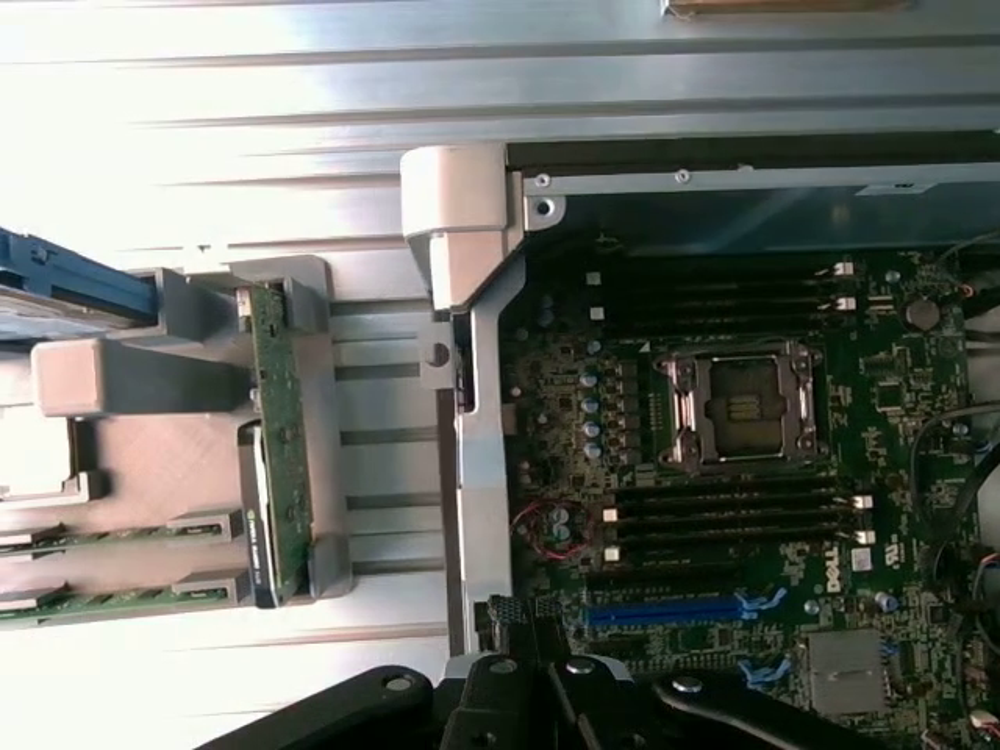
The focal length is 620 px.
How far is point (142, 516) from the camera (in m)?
0.364
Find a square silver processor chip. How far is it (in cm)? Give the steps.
Location: (846, 660)
Opposite edges: (842, 632), (849, 713)
Size in the image = √((849 − 842)² + (713 − 632)²) = 81 px
True size ≈ 4.6 cm
Distance = focal length × true size ÷ size in the image = 620 × 4.6 ÷ 81 = 35.2 cm
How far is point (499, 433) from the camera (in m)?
0.226
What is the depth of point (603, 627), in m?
0.359
